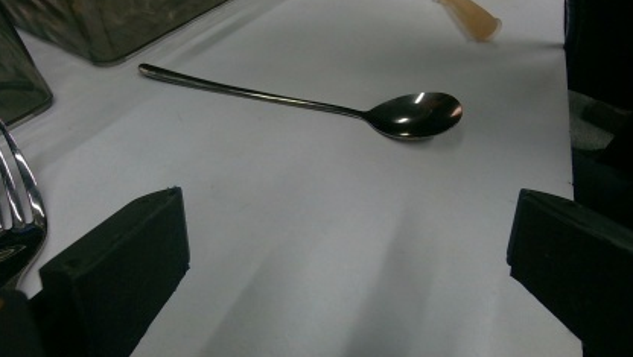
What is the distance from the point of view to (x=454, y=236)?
0.153 meters

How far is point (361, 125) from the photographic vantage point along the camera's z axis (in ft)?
0.629

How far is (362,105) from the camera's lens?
0.667 ft

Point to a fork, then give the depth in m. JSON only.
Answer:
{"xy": [19, 201], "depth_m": 0.133}

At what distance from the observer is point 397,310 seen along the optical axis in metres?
0.128

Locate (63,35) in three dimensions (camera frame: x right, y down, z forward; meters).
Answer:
(-0.143, -0.081, 0.186)

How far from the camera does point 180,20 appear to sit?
22.1cm

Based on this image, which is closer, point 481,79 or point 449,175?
point 449,175

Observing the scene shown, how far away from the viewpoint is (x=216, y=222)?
14.0 centimetres

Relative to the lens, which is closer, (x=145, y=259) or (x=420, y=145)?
(x=145, y=259)

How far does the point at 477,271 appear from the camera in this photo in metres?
0.143

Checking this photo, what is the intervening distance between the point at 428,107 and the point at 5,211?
0.650 feet

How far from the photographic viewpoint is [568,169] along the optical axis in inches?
7.60

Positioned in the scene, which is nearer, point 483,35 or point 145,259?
point 145,259

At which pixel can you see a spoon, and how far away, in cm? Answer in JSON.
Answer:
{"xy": [410, 114], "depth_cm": 18.3}

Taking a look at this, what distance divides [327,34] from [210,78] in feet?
0.335

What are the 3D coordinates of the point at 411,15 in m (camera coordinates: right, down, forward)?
(0.085, -0.145, 0.293)

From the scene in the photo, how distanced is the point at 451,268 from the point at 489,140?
0.097 m
